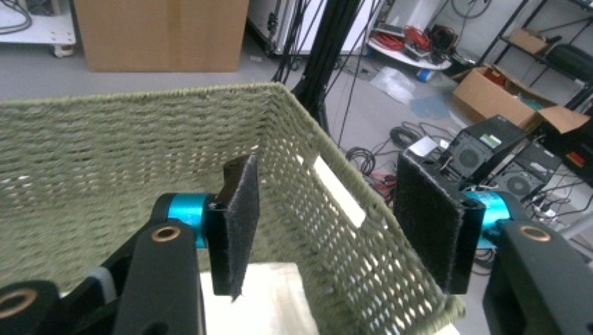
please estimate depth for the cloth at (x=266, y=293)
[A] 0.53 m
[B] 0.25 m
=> B
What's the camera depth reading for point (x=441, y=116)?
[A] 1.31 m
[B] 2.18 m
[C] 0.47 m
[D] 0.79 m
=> B
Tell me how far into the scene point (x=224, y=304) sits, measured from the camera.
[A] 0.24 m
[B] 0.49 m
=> A
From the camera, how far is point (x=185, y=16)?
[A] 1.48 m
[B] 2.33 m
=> A
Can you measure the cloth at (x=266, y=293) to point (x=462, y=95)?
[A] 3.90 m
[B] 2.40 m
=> B
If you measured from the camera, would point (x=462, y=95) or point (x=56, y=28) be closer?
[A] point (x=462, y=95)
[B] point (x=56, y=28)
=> B
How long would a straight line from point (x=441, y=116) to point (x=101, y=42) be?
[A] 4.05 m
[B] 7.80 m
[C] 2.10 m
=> C
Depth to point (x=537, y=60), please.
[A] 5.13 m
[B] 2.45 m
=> B
